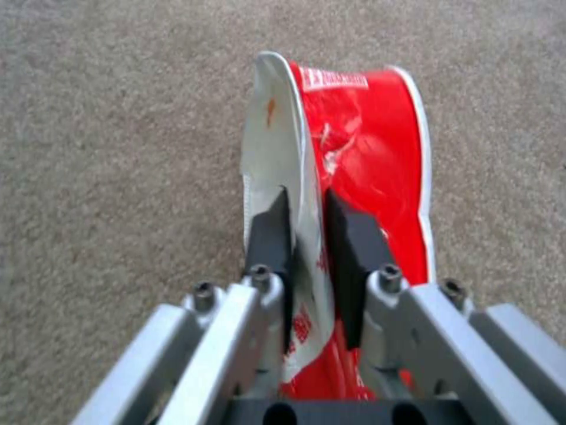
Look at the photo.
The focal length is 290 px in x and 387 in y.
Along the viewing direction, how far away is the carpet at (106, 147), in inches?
6.8
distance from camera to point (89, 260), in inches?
5.6
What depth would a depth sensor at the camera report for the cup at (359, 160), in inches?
5.6
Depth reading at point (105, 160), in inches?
6.6
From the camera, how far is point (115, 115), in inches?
7.2
